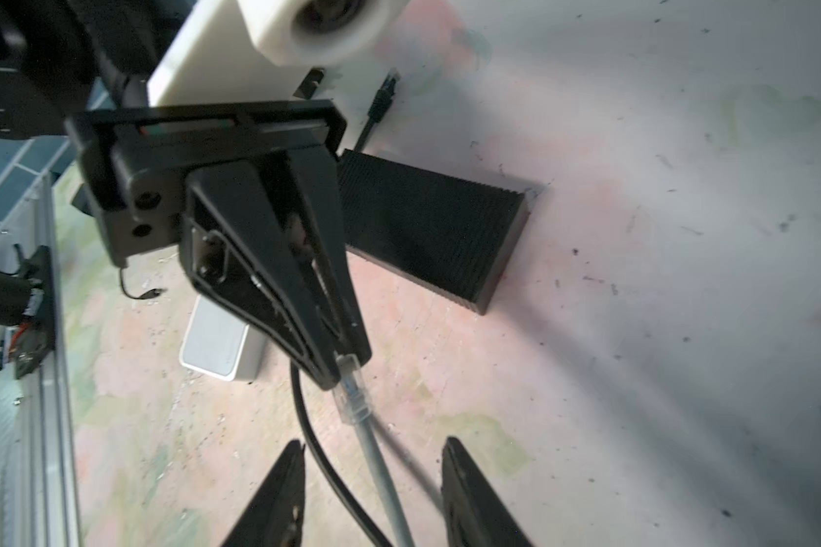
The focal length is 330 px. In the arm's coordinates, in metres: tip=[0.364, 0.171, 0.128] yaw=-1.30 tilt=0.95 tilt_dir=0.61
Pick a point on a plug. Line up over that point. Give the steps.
Plug: at (355, 396)
Going straight down, the gripper lands at: (449, 437)
Error right in the picture ≈ -0.007 m
Error up in the picture ≈ 0.015 m
Picture right, in the arm's axes = (cos(yaw), sin(yaw)) = (cos(-1.30), sin(-1.30)) = (0.267, -0.964)
Picture up, in the arm's axes = (-sin(yaw), cos(yaw)) = (0.964, 0.267)
Move = error right × picture right + error up × picture up = -0.007 × (0.267, -0.964) + 0.015 × (0.964, 0.267) = (0.013, 0.011) m
Target = tip + move = (0.364, 0.171) + (0.013, 0.011) = (0.377, 0.182) m
Distance to move = √(0.013² + 0.011²) = 0.017 m
Already lined up (within 0.02 m)? 0.017 < 0.02, so yes
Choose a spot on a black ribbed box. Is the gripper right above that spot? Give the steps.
Black ribbed box: at (428, 229)
Going straight down, the gripper lands at: (449, 437)
Error right in the picture ≈ 0.005 m, ignoring height (the point only appears left of the landing spot because of the viewpoint)
Error up in the picture ≈ 0.110 m
Picture right, in the arm's axes = (cos(yaw), sin(yaw)) = (cos(-1.30), sin(-1.30)) = (0.267, -0.964)
Picture up, in the arm's axes = (-sin(yaw), cos(yaw)) = (0.964, 0.267)
Move = error right × picture right + error up × picture up = 0.005 × (0.267, -0.964) + 0.110 × (0.964, 0.267) = (0.107, 0.025) m
Target = tip + move = (0.364, 0.171) + (0.107, 0.025) = (0.471, 0.196) m
Distance to move = √(0.107² + 0.025²) = 0.110 m
Lined up (within 0.02 m)? 0.110 ≥ 0.02, so no
